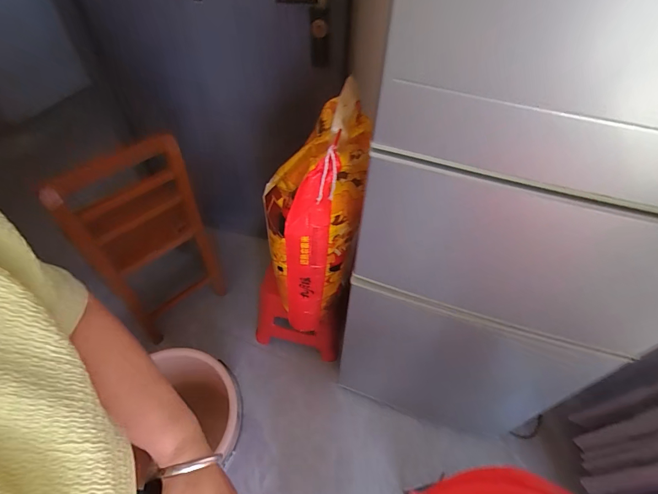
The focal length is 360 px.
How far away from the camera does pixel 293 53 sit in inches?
41.55

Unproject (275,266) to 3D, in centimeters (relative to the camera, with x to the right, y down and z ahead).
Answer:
(-13.0, 4.6, 87.4)

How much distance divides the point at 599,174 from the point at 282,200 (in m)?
0.74

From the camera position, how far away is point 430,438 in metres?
1.10

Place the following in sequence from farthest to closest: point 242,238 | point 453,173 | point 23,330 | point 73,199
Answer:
point 242,238 → point 73,199 → point 453,173 → point 23,330

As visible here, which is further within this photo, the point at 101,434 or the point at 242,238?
the point at 242,238

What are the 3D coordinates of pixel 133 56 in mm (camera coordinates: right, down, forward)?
(-681, -662, 1246)

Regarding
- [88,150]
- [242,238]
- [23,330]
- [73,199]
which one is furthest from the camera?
[88,150]

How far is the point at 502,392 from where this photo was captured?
101.8 centimetres

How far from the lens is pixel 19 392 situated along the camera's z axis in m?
0.21

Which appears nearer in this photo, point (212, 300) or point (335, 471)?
point (335, 471)

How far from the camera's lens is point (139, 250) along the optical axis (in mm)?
1082

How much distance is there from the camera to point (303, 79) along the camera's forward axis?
46.15 inches

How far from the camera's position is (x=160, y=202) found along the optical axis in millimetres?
943

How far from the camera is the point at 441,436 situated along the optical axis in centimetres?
109.8

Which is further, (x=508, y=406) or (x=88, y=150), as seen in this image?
(x=88, y=150)

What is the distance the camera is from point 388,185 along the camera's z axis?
60.6 centimetres

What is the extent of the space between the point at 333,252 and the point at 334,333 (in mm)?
401

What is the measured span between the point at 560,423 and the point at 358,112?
1.09 m

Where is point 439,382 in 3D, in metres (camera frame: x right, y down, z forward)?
(0.340, 0.416, 1.103)

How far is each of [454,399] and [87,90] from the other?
5.924 ft

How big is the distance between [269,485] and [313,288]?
59.9 cm

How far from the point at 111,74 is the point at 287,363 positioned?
1250mm
